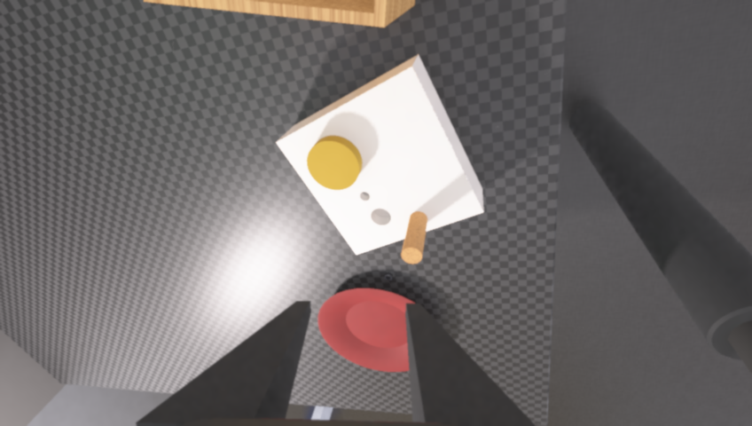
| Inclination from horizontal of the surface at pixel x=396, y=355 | 23° |
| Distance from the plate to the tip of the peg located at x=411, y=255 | 56 millimetres |
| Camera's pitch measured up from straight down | 36° |
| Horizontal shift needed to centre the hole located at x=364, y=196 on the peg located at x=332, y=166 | 45 millimetres |
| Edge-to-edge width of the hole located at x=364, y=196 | 11 millimetres |
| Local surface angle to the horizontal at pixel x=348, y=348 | 21° |
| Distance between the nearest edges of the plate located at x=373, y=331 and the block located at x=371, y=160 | 78 millimetres |
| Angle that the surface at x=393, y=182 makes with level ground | 0° |
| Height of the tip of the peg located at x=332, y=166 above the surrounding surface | 13 millimetres |
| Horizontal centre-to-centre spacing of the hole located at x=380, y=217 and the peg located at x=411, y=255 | 38 millimetres |
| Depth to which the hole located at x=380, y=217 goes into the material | 14 millimetres |
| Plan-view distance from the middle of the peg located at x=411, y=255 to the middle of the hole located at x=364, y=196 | 57 millimetres |
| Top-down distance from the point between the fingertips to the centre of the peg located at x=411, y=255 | 70 millimetres |
